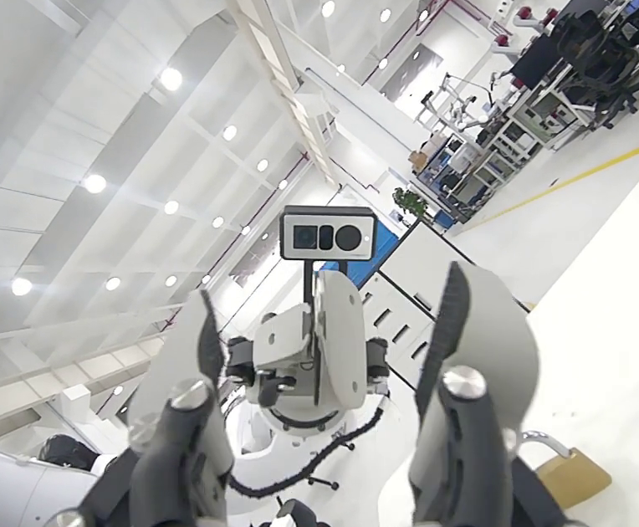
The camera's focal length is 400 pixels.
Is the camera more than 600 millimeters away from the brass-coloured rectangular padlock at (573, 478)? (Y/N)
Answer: N
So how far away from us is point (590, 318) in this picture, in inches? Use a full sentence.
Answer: Point (590, 318) is at a depth of 17.6 inches.
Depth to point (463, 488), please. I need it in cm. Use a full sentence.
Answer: Point (463, 488) appears at a camera distance of 7.0 centimeters.
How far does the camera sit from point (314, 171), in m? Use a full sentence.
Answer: Relative to the camera, point (314, 171) sits at a depth of 7.457 meters.
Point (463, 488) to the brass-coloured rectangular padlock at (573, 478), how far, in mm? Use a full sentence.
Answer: The brass-coloured rectangular padlock at (573, 478) lies at a distance from point (463, 488) of about 294 millimeters.
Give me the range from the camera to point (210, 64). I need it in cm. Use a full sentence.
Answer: Measured from the camera, point (210, 64) is 496.4 centimeters away.
